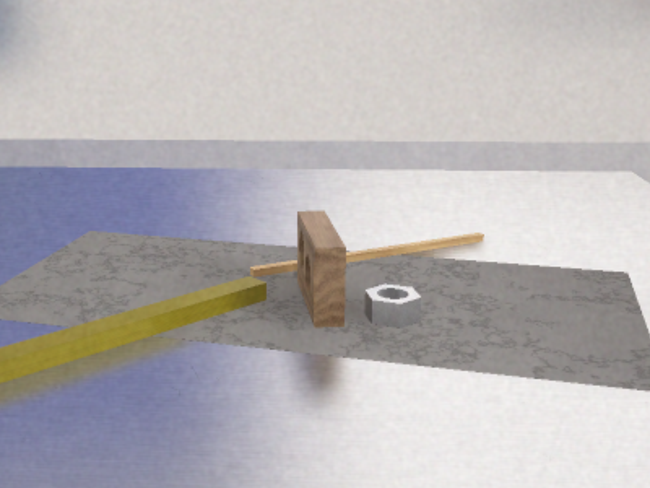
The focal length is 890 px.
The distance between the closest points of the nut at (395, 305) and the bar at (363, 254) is 11.4 centimeters.
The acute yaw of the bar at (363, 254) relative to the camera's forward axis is 61°.
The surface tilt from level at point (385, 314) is 90°.
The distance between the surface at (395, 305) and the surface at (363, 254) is 16.7 centimeters.
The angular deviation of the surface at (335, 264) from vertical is 0°.
